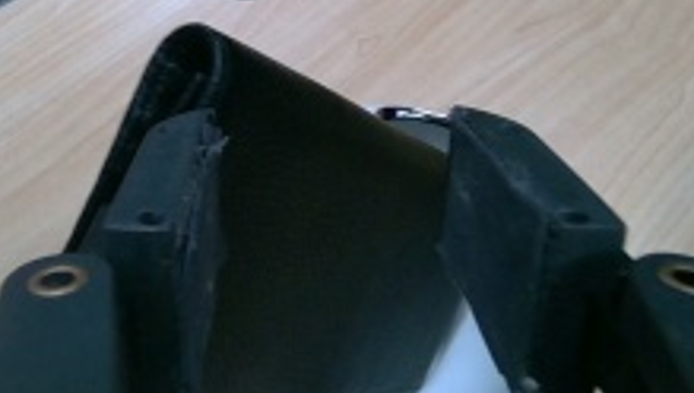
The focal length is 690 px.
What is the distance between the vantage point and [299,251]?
180 mm

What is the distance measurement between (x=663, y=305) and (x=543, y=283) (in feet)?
0.042

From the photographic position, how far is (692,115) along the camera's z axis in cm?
41.2

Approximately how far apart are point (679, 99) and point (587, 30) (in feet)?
0.218

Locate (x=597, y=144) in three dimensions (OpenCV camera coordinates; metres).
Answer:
(0.136, -0.030, 0.396)

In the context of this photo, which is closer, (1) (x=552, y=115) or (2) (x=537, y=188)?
(2) (x=537, y=188)

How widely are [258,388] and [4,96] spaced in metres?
0.269

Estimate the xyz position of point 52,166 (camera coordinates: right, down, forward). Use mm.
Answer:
(-158, -16, 353)

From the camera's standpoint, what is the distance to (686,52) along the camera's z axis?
0.436 metres

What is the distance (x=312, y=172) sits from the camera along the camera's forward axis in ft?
0.555

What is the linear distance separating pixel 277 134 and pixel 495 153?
0.218ft

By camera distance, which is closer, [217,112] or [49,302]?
[49,302]

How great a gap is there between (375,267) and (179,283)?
0.146 meters

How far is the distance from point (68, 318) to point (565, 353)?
5.4 centimetres

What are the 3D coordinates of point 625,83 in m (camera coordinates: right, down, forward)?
(0.162, -0.067, 0.419)

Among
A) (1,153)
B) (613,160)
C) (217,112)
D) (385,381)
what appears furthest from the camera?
(613,160)

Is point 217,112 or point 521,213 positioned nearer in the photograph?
point 521,213

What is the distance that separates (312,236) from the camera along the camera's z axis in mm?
181

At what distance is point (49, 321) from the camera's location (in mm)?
62

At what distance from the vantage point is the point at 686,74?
0.427 meters

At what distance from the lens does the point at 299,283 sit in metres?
0.187

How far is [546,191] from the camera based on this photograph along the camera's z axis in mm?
83

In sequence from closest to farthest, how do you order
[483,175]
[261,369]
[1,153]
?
[483,175] → [261,369] → [1,153]
